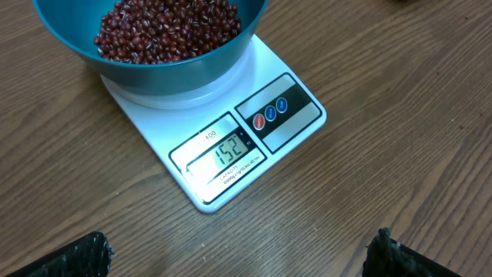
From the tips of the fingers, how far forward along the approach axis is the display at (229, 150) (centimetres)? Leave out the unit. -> 14.4
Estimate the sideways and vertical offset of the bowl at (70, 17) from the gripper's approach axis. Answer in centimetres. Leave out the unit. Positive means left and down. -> [13.3, -7.4]
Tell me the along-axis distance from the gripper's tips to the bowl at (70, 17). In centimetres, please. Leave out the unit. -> 16.2
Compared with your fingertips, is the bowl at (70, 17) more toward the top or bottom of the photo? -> Top
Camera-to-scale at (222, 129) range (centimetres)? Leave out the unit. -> 24.3
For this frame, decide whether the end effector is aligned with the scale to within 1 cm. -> No
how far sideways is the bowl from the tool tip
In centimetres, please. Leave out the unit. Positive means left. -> 13.3
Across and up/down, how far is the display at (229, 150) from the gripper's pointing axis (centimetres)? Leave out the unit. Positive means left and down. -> [1.1, 3.2]
